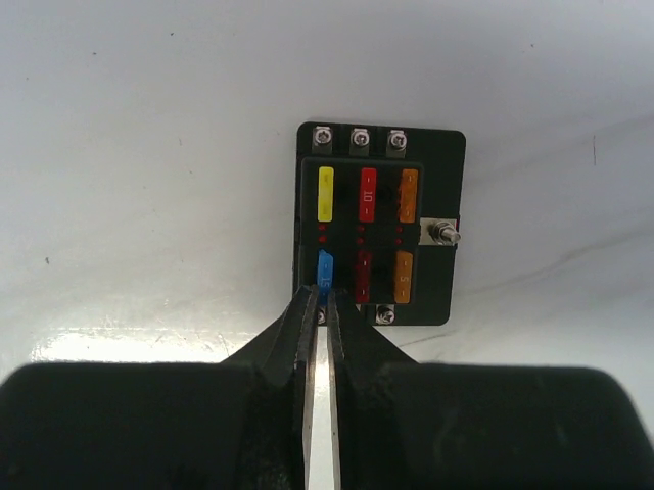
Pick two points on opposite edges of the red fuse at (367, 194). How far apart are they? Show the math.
Real size ≈ 2.0 cm
Edge pixels: (366, 222), (369, 169)
Size in pixels = √((369 - 366)² + (222 - 169)²) = 53 px
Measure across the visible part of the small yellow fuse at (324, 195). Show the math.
Real size ≈ 2.0 cm
Edge pixels: (324, 222), (326, 167)
Size in pixels = √((326 - 324)² + (222 - 167)²) = 55 px
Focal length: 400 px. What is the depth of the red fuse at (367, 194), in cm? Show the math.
Distance = focal length × real size / size in pixels = 400 × 2.0 / 53 = 15.1 cm
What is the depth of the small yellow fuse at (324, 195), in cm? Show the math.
Distance = focal length × real size / size in pixels = 400 × 2.0 / 55 = 14.5 cm
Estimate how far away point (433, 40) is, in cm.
16.4
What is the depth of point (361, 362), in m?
0.078
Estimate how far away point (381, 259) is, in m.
0.157
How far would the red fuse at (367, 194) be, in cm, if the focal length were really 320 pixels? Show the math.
Distance = focal length × real size / size in pixels = 320 × 2.0 / 53 = 12.1 cm
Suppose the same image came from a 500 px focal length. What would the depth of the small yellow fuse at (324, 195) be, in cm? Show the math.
Distance = focal length × real size / size in pixels = 500 × 2.0 / 55 = 18.2 cm
